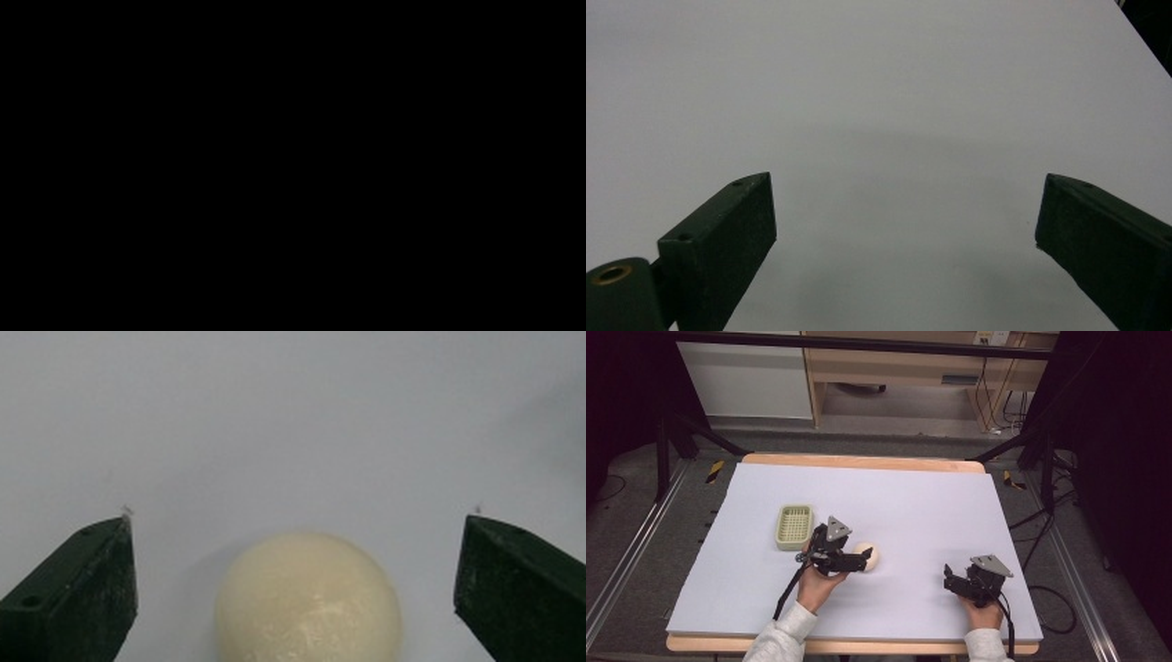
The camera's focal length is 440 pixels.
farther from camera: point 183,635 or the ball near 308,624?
point 183,635
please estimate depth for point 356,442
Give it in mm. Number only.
250
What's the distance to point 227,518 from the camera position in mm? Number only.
206
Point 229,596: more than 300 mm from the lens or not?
no
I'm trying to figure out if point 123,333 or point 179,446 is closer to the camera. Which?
point 179,446
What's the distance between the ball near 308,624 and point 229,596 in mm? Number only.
28
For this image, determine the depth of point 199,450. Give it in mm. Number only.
232
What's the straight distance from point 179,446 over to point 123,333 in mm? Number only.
116
